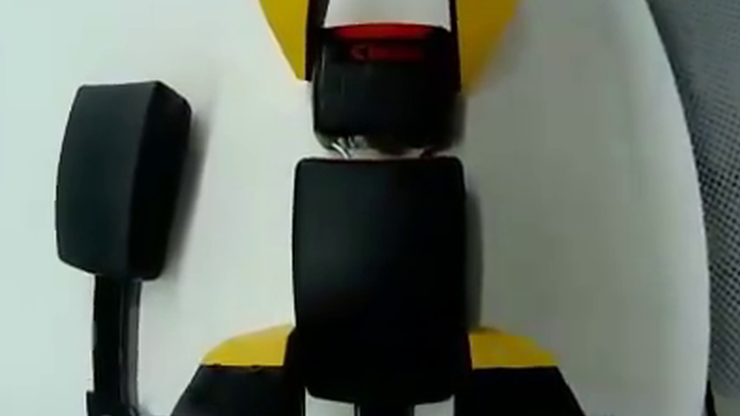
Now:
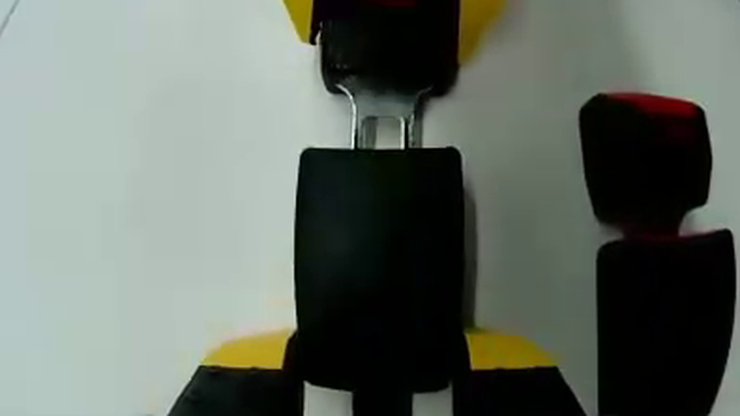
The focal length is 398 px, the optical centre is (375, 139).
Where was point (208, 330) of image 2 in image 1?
[41, 226]
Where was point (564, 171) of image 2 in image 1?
[305, 104]
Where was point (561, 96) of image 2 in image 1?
hidden
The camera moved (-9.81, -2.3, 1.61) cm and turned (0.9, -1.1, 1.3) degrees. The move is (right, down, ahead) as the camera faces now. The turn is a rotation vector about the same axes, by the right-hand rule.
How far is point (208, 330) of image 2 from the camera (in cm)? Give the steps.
Match in image 1: (41, 226)
Lens distortion: too large to triangulate
Estimated depth ~ 12.7 cm
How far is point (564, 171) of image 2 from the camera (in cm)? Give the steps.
Match in image 1: (305, 104)
Lens distortion: too large to triangulate
Estimated depth ~ 14.1 cm
